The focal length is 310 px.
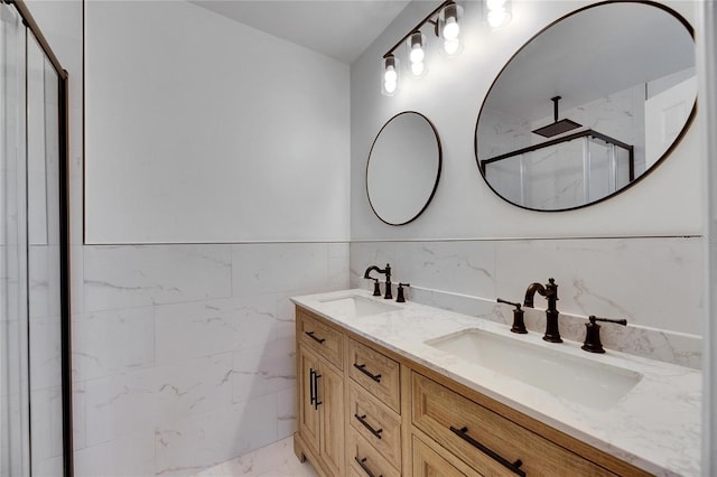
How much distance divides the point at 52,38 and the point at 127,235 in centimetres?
92

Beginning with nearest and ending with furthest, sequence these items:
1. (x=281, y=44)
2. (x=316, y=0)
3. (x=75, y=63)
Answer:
(x=75, y=63)
(x=316, y=0)
(x=281, y=44)

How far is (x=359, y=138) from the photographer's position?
2201 mm

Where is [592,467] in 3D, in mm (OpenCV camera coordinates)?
(420, 412, 555)

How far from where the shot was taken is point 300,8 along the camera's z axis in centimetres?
174

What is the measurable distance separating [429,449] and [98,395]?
1.56 meters

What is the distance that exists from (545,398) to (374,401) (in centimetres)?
61

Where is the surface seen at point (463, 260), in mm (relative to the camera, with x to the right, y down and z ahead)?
(488, 102, 1437)

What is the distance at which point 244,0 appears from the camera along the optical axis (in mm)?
1676

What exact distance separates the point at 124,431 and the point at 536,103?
238 cm

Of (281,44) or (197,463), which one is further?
(281,44)

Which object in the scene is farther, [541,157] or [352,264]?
[352,264]

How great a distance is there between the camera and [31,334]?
3.44 ft

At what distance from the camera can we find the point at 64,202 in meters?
1.37

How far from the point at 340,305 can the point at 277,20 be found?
1721mm

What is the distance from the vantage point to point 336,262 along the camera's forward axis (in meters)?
2.19

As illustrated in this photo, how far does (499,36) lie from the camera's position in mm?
1302

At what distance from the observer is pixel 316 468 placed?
1521 millimetres

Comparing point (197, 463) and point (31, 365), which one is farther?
point (197, 463)

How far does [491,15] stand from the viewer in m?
1.23

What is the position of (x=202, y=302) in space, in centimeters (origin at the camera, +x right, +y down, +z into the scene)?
(-87, 36, 171)

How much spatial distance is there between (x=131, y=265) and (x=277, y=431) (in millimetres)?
1289

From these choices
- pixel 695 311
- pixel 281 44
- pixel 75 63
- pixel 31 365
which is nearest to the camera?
pixel 695 311
